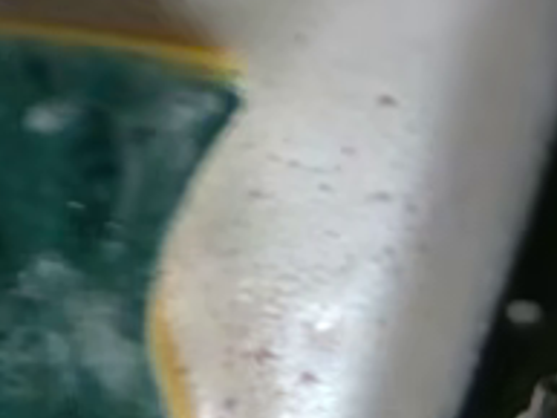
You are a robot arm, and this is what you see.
Point (53,263) appears at a camera distance of 15.0 cm.
Looking through the camera, point (191,174) is about 14.9 cm away.
Of point (67,200) and point (402,30), the one with the larger depth is point (402,30).
The distance from the camera to point (1,148) is 14.1 cm.
Along the camera's viewing axis, point (62,332) is 15.4 cm out.
The estimated depth of point (53,347) from the camera is 15.4 cm.
